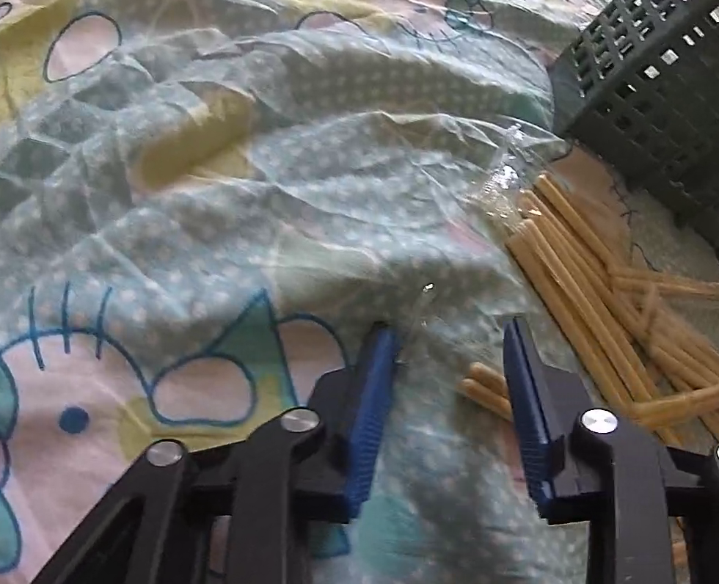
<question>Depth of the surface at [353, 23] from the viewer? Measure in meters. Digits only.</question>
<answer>0.158</answer>
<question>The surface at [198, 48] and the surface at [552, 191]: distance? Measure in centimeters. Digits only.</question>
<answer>14.1</answer>
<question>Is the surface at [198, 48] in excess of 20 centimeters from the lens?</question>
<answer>no</answer>
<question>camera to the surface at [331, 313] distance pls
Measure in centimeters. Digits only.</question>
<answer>11.6</answer>
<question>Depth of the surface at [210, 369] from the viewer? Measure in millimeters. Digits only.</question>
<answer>100</answer>
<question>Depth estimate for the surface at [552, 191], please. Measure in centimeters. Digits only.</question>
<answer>16.4</answer>
